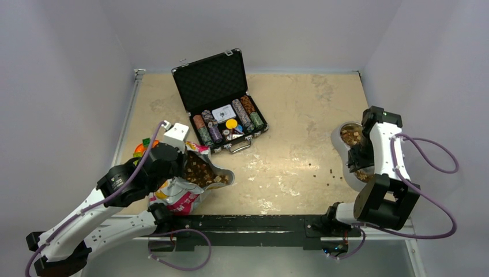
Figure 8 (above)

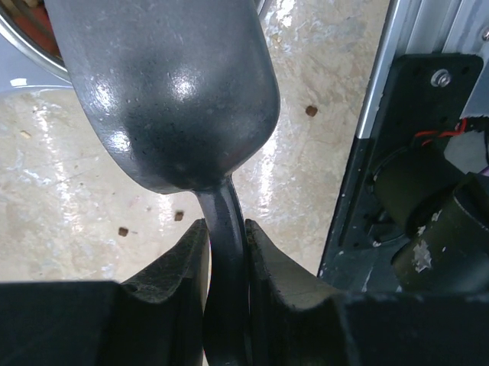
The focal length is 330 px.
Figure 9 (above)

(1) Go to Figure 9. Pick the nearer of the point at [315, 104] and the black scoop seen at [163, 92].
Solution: black scoop seen at [163, 92]
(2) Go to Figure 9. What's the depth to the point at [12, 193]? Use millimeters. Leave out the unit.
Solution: 248
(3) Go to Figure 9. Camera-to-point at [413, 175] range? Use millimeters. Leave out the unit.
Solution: 272
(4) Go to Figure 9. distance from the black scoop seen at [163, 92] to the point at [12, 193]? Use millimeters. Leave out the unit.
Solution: 230
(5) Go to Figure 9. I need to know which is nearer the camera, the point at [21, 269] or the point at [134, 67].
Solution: point at [134, 67]
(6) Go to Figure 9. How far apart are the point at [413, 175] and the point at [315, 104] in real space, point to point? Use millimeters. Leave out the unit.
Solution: 99
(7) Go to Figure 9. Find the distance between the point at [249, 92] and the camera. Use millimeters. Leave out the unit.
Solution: 95
